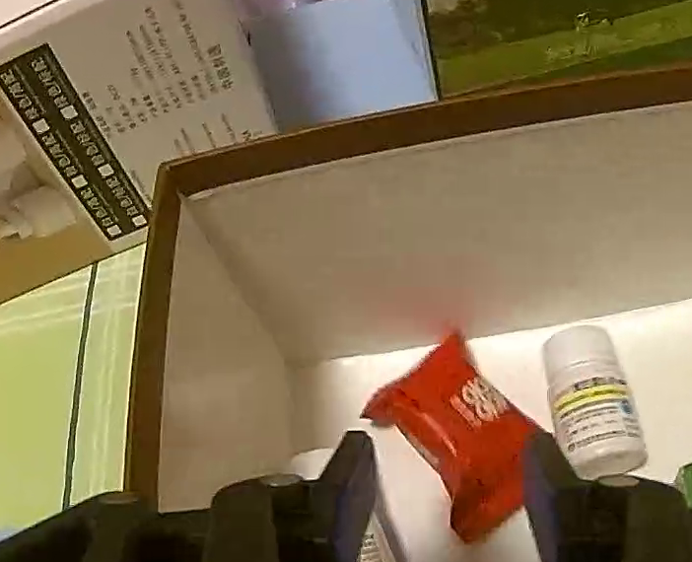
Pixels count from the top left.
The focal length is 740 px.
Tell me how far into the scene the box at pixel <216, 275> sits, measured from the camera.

Estimated at 8.7 inches.

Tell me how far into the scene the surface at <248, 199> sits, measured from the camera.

Estimated at 8.0 inches.

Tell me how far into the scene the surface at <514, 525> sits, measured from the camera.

Estimated at 9.2 inches.

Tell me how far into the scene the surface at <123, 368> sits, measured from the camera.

Estimated at 12.1 inches.

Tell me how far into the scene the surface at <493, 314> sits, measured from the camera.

Estimated at 10.2 inches.

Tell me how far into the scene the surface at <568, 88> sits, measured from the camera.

Estimated at 7.1 inches.

